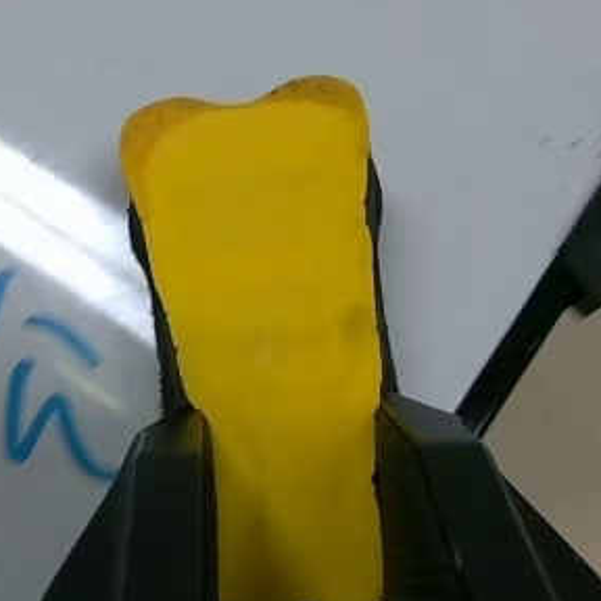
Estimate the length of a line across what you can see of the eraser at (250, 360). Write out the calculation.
Real size ≈ 2.9 cm
Endpoints: (163, 372), (385, 343)
Apparent size = sqrt((385 - 163)^2 + (372 - 343)^2) = 224 px
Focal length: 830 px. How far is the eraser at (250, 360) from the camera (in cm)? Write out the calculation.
Distance = focal length * real size / apparent size = 830 * 2.9 / 224 = 10.7 cm
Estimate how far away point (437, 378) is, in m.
0.13
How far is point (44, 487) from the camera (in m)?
0.13
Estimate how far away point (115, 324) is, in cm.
13.4
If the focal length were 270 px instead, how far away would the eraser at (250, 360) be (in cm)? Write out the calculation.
Distance = focal length * real size / apparent size = 270 * 2.9 / 224 = 3.5 cm
